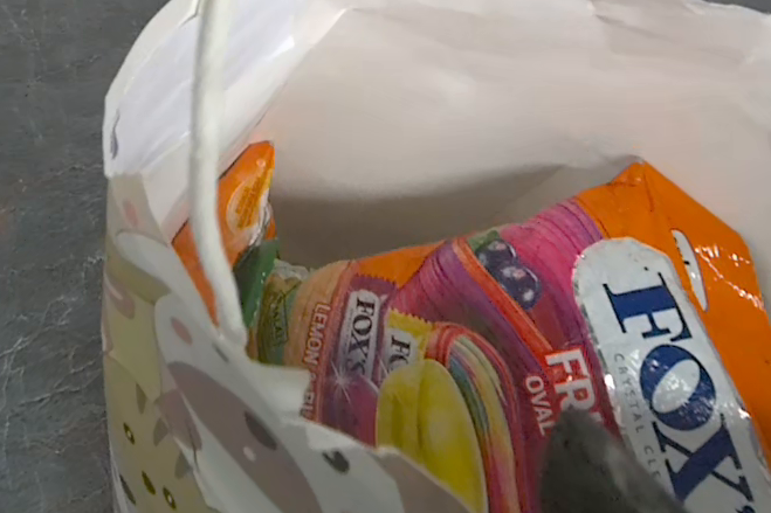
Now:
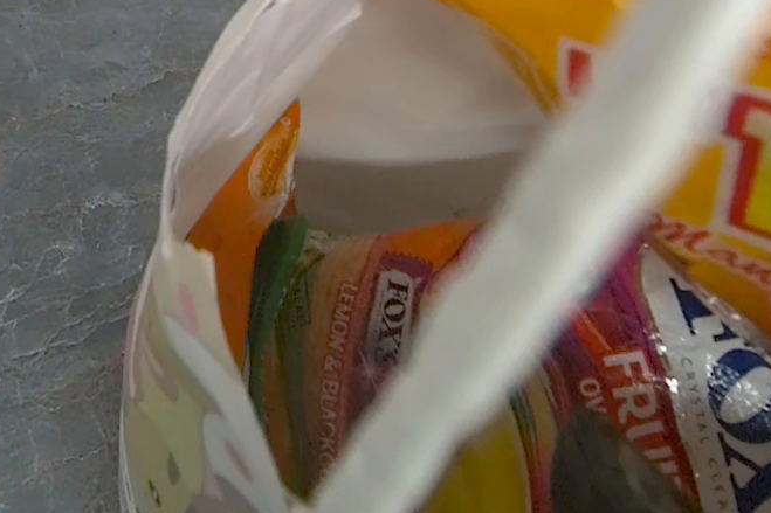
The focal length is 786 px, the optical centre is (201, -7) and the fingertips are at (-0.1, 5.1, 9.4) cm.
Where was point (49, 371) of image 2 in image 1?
[54, 415]
